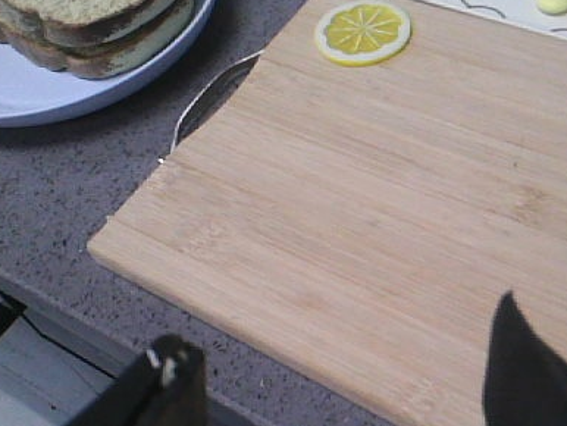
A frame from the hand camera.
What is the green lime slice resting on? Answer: It's yellow, like a lemon slice, and rests on a wooden board.
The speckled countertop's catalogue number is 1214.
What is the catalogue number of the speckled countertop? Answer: The speckled countertop's catalogue number is 1214.
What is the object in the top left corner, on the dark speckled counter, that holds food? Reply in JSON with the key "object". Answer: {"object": "plate"}
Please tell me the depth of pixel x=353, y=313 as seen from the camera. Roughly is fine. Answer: 324 mm.
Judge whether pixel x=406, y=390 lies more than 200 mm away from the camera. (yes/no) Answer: Yes.
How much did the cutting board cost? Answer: The photo doesn't show what the cutting board cost, so I can't tell.
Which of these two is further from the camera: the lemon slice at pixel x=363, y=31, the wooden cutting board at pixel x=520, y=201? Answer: The lemon slice.
